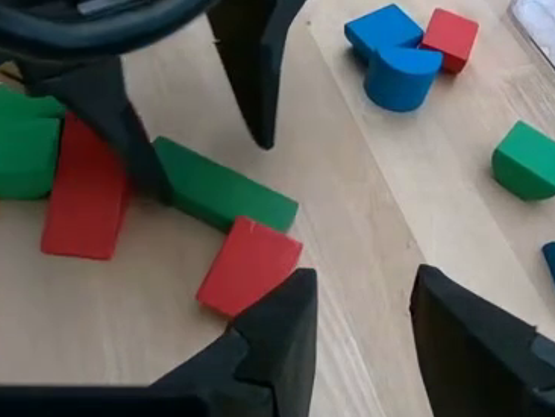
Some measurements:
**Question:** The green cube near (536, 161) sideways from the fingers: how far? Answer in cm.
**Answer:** right 9.8 centimeters

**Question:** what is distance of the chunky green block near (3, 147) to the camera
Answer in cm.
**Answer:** around 20.8 centimeters

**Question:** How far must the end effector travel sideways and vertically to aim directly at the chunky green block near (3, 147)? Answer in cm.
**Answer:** left 14.7 centimeters, up 0.3 centimeters

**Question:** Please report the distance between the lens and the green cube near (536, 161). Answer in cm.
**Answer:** around 25.3 centimeters

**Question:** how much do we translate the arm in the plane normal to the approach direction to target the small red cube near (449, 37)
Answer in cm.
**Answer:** right 6.4 centimeters, up 4.3 centimeters

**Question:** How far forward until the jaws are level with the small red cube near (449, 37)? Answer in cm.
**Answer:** around 21.5 centimeters

